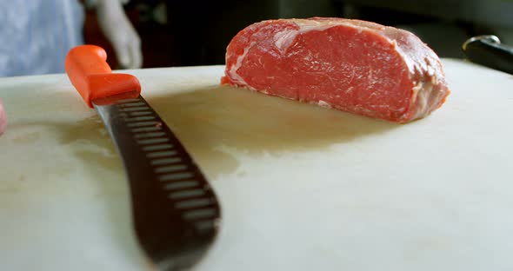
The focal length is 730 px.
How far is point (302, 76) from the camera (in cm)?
64.1
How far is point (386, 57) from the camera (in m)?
0.586
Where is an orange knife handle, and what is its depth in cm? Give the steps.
Location: (96, 75)
Endpoints: (66, 57), (136, 96)
Span in the image = √((136 − 66)² + (96 − 57)²) = 80 px
Physical span ≈ 6.7 cm
Distance from the camera = focal length × physical span ÷ span in the image = 730 × 6.7 ÷ 80 = 61.1 cm
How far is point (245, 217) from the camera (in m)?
0.449
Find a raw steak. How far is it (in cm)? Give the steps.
Location: (339, 66)
Endpoints: (228, 49), (445, 83)
Span in the image = √((445 − 228)² + (83 − 49)²) = 220 px
Physical span ≈ 18.6 cm
Distance from the camera = focal length × physical span ÷ span in the image = 730 × 18.6 ÷ 220 = 61.7 cm
